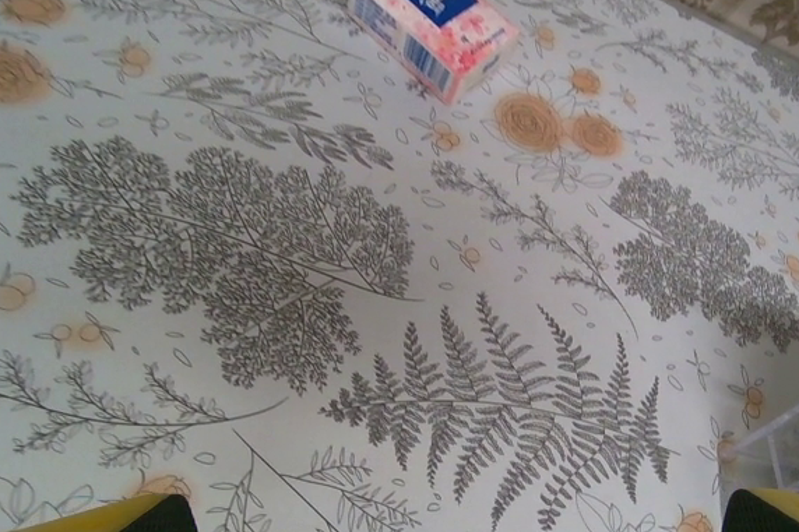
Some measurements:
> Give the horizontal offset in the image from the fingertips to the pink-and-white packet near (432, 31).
left: 1.0 centimeters
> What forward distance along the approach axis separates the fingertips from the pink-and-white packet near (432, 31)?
roughly 22.9 centimeters
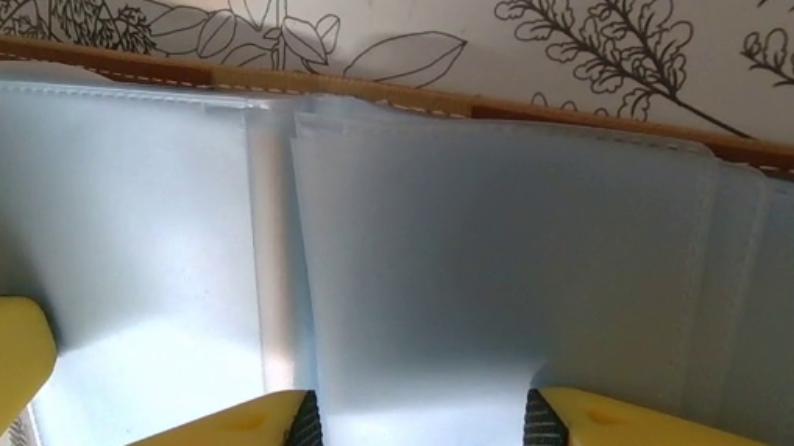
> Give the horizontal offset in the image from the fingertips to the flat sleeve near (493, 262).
right: 0.9 centimeters
